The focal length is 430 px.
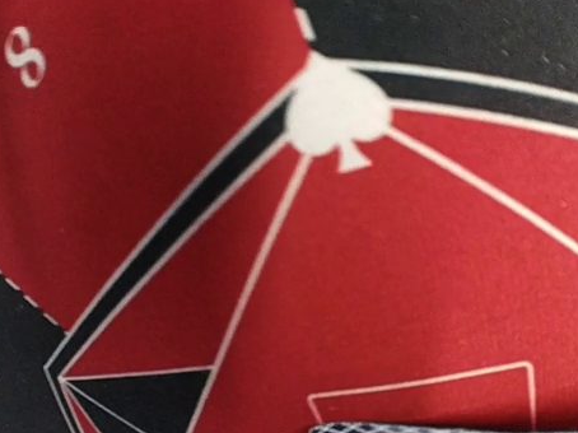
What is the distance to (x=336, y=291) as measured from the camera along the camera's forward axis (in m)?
0.07

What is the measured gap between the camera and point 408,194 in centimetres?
6.3

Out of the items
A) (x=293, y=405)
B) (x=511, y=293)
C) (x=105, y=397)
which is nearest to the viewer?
(x=511, y=293)

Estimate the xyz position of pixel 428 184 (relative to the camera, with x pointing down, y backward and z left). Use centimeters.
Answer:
(-0.5, -6.1, -2.1)

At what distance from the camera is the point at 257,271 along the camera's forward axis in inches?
2.95

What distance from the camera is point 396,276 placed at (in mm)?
68

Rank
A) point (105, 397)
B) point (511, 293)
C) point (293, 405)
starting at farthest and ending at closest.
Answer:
point (105, 397) > point (293, 405) > point (511, 293)

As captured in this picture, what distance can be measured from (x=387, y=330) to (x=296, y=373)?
2.2 centimetres

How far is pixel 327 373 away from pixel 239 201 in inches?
1.46

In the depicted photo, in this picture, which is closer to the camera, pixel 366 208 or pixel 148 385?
pixel 366 208

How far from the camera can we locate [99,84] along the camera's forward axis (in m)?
0.07

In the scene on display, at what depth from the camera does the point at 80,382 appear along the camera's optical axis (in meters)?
0.11

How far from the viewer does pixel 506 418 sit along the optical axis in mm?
71

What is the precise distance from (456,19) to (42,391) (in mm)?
147

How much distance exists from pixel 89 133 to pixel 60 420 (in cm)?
10.3

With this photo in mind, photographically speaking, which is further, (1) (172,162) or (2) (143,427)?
(2) (143,427)

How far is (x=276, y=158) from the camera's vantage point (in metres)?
0.07

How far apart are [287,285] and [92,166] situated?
1.73 inches

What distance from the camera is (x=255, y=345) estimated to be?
81 millimetres

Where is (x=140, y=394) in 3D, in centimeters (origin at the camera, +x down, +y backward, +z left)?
(4.5, -9.9, 3.9)

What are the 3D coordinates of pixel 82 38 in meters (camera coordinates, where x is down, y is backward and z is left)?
(-0.033, -0.068, 0.038)
